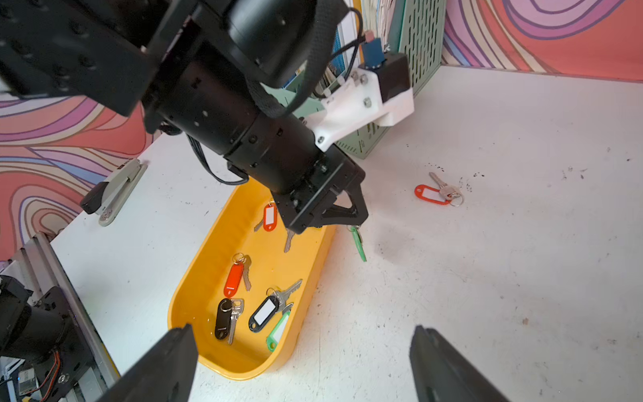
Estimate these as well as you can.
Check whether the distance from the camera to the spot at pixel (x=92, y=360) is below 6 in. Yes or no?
No.
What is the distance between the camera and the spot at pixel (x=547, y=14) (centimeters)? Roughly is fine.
42
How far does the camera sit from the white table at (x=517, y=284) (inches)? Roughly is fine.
12
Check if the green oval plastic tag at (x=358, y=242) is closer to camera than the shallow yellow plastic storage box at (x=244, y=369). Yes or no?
No.
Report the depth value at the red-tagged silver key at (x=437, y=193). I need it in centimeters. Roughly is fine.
39
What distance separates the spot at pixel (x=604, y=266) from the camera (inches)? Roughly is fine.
12
